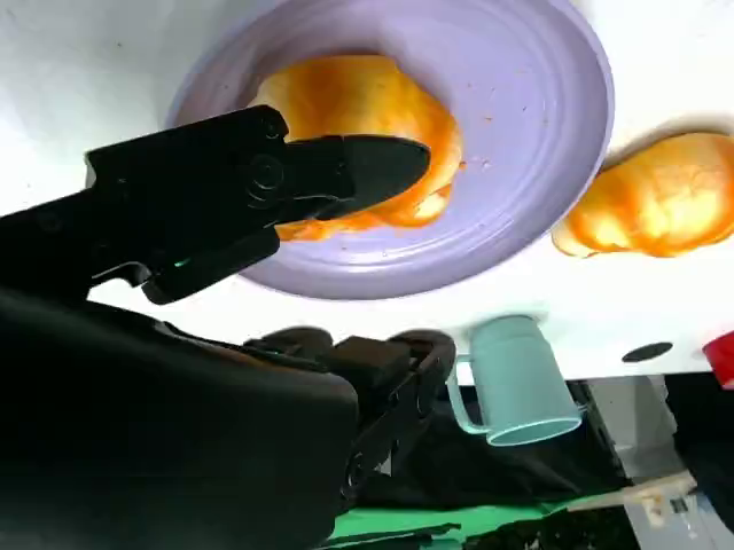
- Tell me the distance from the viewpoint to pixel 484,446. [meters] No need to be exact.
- About 0.87 meters.
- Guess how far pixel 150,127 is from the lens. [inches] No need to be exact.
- About 7 inches.
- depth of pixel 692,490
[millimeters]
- About 1740 millimeters.
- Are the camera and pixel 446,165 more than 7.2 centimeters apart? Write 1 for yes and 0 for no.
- 1
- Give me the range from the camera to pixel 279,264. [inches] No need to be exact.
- About 10 inches.
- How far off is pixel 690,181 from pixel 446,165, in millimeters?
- About 132 millimeters.
